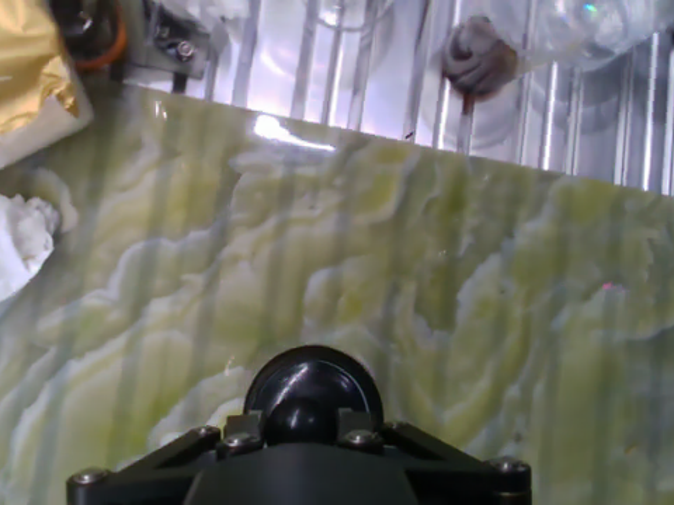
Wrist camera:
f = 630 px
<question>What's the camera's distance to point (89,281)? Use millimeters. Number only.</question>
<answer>386</answer>
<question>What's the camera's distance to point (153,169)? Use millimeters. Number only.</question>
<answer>401</answer>
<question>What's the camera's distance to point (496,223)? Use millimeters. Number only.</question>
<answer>448</answer>
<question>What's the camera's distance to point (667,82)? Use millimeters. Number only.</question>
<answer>493</answer>
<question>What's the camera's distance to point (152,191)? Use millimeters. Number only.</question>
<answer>399</answer>
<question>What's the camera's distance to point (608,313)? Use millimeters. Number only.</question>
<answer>459</answer>
